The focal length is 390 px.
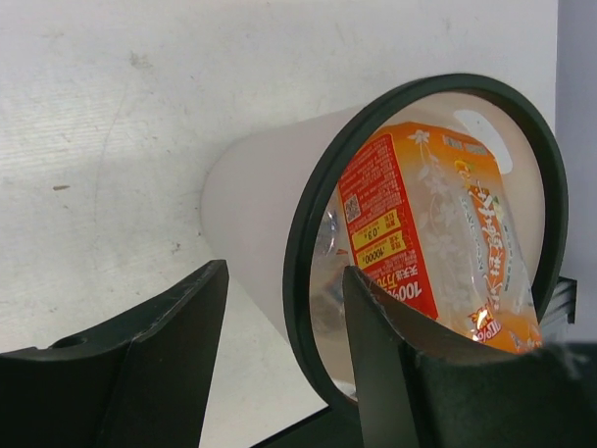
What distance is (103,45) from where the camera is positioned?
0.325 metres

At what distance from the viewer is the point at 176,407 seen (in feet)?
0.296

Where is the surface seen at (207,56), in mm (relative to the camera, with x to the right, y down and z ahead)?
(-86, -159, 364)

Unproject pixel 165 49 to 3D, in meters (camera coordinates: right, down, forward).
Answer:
(-0.121, -0.158, 0.347)

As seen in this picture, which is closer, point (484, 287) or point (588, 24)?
point (484, 287)

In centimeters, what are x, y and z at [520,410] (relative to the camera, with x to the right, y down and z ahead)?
(2.3, 1.9, 3.9)

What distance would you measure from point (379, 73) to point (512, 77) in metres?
0.245

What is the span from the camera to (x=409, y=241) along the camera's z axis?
0.635 feet

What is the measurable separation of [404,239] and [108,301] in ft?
0.955

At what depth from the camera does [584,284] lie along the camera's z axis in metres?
0.712

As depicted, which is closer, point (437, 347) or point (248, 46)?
point (437, 347)

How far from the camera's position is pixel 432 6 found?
47.7cm

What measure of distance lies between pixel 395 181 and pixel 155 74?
0.838ft

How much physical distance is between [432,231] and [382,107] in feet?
0.217

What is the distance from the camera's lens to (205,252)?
393mm

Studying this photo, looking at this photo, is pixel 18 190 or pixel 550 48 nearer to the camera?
pixel 18 190

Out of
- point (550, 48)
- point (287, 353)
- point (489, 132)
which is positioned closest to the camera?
point (489, 132)

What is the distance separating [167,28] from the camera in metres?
0.345

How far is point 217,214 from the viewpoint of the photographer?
1.152ft

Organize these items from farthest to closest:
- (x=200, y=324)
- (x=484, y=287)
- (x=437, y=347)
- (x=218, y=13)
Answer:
(x=218, y=13), (x=484, y=287), (x=200, y=324), (x=437, y=347)

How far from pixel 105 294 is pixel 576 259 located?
30.84 inches

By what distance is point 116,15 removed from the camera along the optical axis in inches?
12.80

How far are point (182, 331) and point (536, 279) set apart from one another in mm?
238
